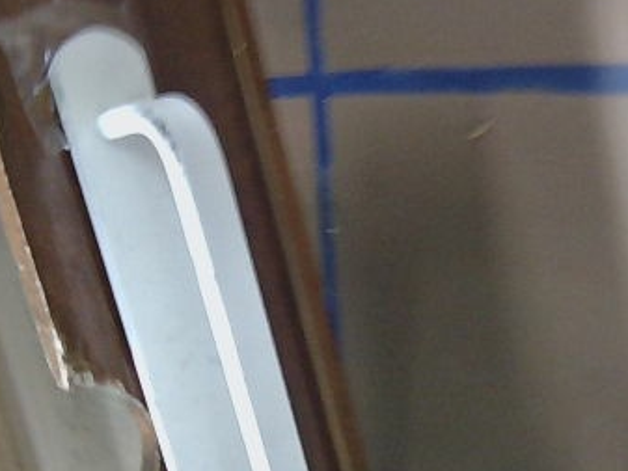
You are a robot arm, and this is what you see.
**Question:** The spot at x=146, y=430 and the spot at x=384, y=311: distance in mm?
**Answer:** 191mm

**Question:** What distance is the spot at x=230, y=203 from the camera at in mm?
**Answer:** 208mm

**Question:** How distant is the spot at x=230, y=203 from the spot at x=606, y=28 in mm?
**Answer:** 147mm

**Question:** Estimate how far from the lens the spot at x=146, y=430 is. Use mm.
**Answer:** 219mm

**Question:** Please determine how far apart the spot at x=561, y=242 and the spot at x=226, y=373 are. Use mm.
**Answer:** 158mm

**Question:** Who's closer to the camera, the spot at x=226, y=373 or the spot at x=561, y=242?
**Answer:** The spot at x=226, y=373

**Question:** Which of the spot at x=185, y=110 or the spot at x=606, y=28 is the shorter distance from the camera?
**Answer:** The spot at x=185, y=110

